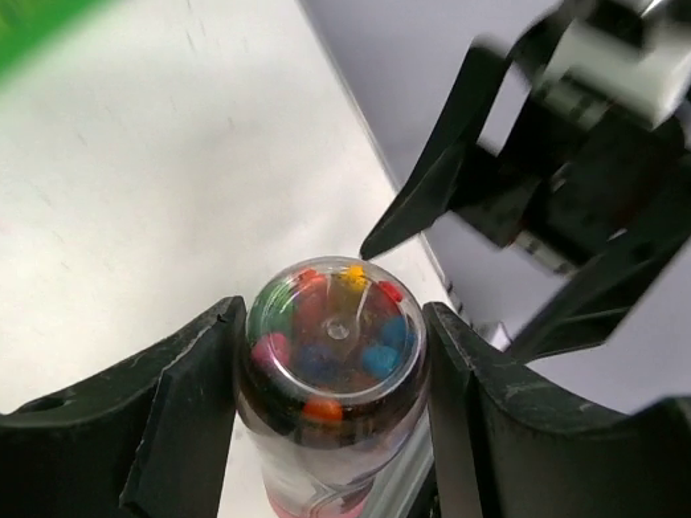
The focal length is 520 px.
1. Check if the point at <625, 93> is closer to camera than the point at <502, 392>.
no
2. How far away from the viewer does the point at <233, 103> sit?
17.8 in
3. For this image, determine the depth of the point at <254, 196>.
17.1 in
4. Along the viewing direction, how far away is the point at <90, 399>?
3.1 in
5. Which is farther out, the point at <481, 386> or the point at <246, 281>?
the point at <246, 281>
